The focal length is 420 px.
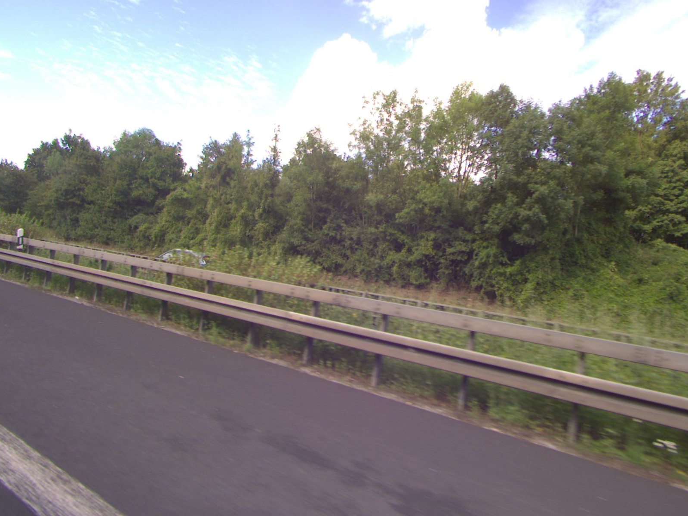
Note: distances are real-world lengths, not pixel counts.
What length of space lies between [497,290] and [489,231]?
339 cm

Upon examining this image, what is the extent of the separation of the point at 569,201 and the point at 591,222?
5361 mm

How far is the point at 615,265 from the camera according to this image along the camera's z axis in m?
24.4

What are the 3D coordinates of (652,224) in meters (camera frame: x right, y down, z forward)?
(23.32, -2.42, 31.15)

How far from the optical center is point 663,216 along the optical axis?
32051mm

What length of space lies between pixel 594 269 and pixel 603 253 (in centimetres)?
190

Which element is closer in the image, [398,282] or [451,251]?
[451,251]

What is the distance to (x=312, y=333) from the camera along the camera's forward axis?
652 cm

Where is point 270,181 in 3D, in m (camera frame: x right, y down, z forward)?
(-6.38, -6.45, 37.60)

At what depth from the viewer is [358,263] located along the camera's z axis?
1198 inches

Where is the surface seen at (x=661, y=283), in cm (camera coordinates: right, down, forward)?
(1716, 131, 2211)

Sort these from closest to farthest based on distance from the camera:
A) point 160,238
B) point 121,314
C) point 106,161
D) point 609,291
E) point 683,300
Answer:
point 121,314 < point 683,300 < point 609,291 < point 160,238 < point 106,161

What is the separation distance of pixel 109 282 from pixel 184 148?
138 ft

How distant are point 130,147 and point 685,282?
5208 cm

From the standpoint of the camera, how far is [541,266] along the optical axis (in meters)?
23.3

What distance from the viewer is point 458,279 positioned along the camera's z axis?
28.2 m

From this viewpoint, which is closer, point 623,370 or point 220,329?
point 623,370

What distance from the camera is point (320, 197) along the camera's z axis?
34.5 meters

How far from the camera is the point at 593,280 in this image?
23.6m

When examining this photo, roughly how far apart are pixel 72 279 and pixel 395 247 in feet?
70.6

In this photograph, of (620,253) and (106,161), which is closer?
(620,253)

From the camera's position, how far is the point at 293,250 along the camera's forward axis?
3400cm

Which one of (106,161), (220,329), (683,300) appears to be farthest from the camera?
(106,161)
